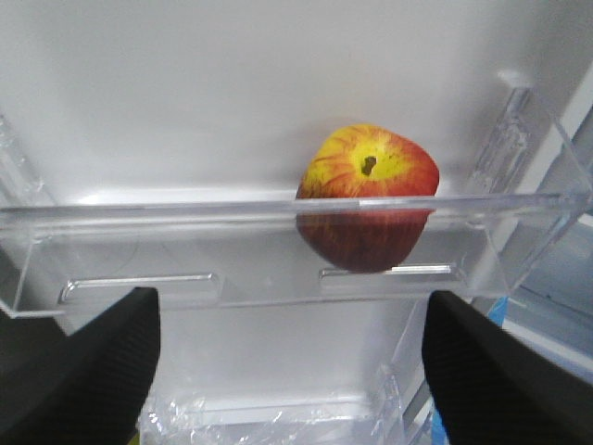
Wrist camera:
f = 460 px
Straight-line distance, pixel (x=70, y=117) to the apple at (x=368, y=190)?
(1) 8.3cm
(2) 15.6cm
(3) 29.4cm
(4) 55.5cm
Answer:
2
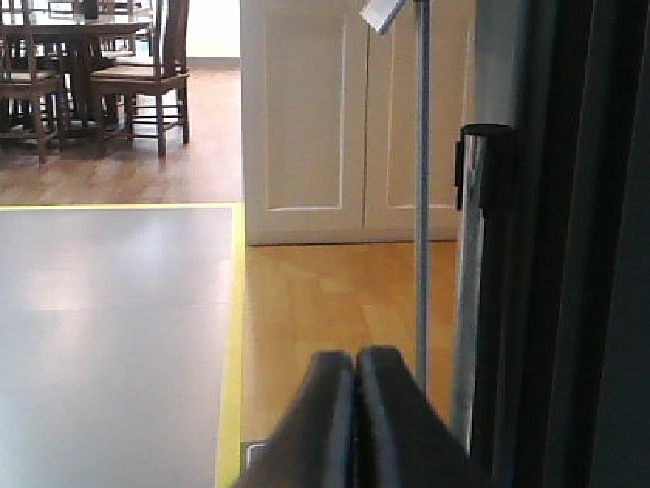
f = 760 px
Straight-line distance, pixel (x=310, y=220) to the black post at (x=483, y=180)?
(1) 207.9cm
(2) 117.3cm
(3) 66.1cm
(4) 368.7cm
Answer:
1
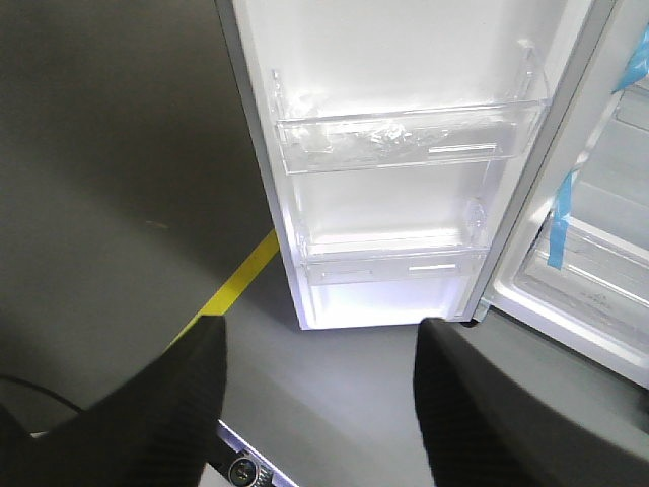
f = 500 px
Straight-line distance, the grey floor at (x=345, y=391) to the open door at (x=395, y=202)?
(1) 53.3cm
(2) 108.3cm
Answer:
1
